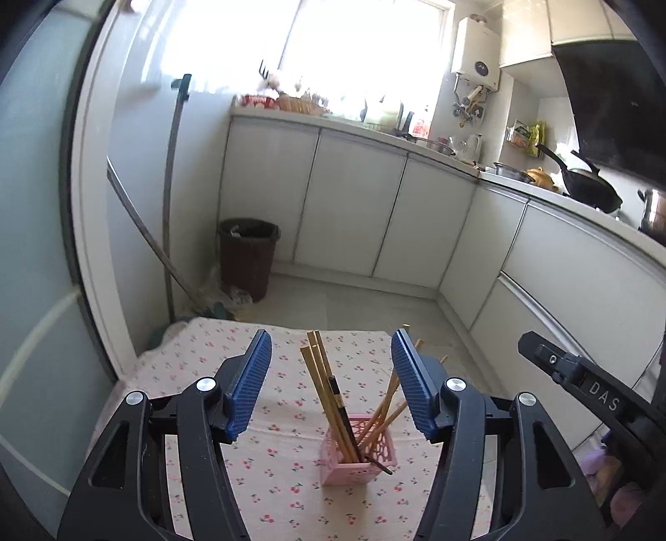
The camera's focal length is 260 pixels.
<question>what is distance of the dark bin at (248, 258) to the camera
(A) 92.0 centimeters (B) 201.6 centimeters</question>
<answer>A</answer>
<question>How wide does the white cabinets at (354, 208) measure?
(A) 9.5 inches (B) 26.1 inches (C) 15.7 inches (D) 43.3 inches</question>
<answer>C</answer>
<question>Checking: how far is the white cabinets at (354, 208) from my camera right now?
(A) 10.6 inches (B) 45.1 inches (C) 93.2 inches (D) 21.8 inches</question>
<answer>B</answer>
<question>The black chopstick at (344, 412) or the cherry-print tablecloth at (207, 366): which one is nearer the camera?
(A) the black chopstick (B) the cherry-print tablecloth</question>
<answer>A</answer>
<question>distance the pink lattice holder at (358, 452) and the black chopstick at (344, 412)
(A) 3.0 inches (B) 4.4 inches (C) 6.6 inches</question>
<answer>A</answer>
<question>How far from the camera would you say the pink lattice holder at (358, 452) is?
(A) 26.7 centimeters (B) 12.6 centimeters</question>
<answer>A</answer>
